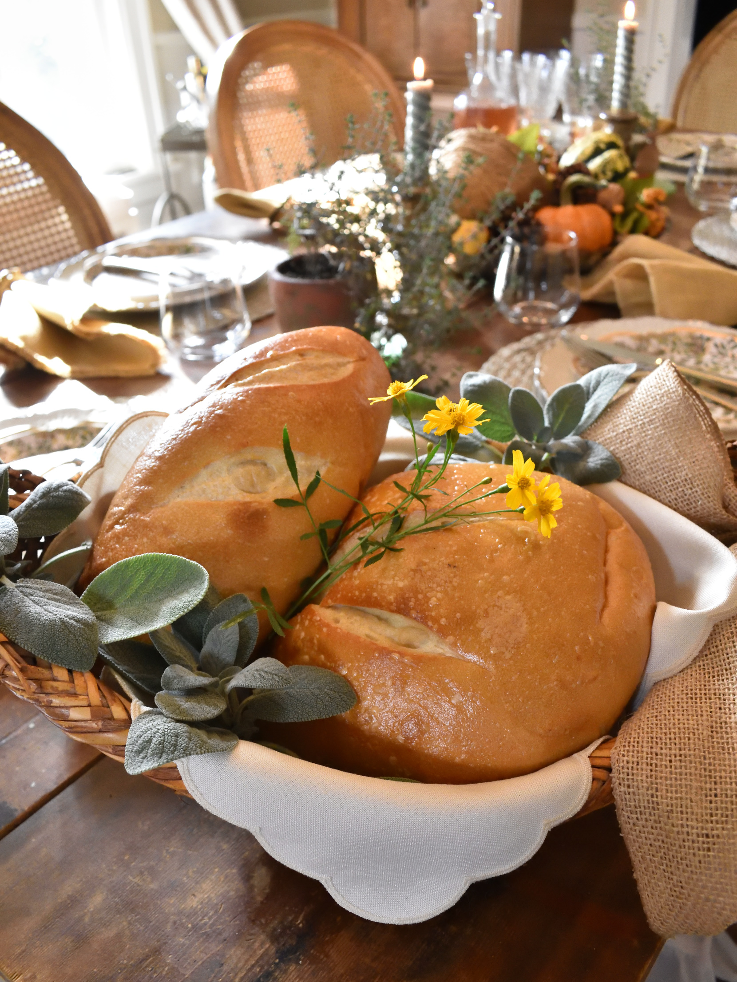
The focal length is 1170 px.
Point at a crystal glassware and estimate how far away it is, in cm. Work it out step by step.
Pixel: (204, 310)
Opposite edges: (196, 360), (224, 251)
Apparent size = √((224 − 196)² + (360 − 251)²) = 113 px
Actual size ≈ 13.0 cm
Distance from the camera = focal length × actual size / apparent size = 1170 × 13.0 / 113 = 134.6 cm
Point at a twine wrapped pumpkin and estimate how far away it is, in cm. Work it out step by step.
Pixel: (489, 169)
Opposite edges: (440, 146), (548, 195)
Apparent size = √((548 − 440)² + (195 − 146)²) = 119 px
Actual size ≈ 15.4 cm
Distance from the camera = focal length × actual size / apparent size = 1170 × 15.4 / 119 = 151.4 cm
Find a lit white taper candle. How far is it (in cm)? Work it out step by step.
Pixel: (418, 122)
Opposite edges: (415, 180), (421, 58)
Apparent size = √((421 − 415)² + (180 − 58)²) = 122 px
Actual size ≈ 15.3 cm
Distance from the camera = focal length × actual size / apparent size = 1170 × 15.3 / 122 = 146.7 cm
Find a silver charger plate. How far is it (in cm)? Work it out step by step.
Pixel: (154, 251)
Opposite edges: (50, 281), (284, 251)
Apparent size = √((284 − 50)² + (281 − 251)²) = 236 px
Actual size ≈ 30.8 cm
Distance from the camera = focal length × actual size / apparent size = 1170 × 30.8 / 236 = 152.7 cm
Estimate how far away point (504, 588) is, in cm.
87.5
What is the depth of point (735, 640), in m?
0.89
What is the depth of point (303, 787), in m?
0.81
